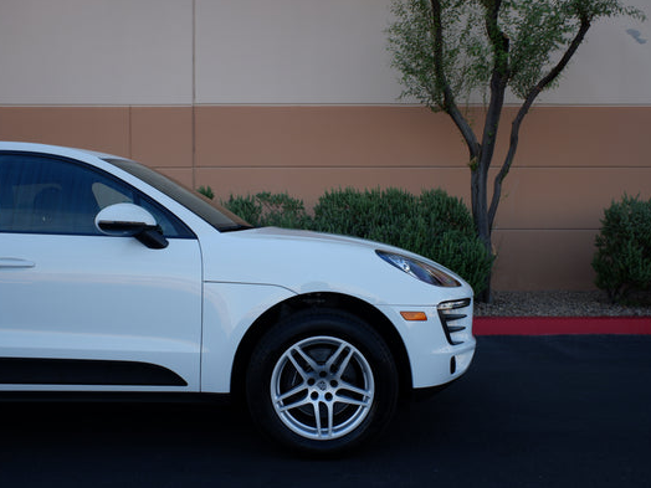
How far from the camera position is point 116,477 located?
11.4ft

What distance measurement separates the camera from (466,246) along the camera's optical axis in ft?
24.9

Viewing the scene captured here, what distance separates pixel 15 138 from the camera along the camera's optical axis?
31.0ft

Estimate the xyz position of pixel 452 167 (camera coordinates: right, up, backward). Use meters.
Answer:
(1.76, 1.07, -9.67)

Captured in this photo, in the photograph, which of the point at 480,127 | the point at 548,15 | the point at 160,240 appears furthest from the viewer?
the point at 480,127

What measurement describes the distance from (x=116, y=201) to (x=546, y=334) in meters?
5.17

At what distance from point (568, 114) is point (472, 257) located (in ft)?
10.9

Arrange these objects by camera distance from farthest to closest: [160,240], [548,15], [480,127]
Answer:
[480,127] → [548,15] → [160,240]

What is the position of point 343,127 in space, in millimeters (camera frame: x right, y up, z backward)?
(248, 1612, -9620)

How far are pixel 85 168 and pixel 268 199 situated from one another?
4.57 m

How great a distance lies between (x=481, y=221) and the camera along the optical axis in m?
8.45

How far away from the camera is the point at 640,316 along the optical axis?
789 centimetres

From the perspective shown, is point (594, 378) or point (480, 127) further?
point (480, 127)

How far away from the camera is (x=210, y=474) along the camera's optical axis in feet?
11.6

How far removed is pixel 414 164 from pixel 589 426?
576 centimetres

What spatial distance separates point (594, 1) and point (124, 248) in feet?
20.8

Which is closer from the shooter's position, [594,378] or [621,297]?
[594,378]

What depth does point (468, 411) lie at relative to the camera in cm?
468

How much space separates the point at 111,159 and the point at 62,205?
0.43m

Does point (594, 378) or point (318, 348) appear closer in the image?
point (318, 348)

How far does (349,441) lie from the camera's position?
3.71 metres

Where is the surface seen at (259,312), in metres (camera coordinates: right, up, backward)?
(-0.35, -0.36, -3.63)

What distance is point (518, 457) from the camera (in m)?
3.81
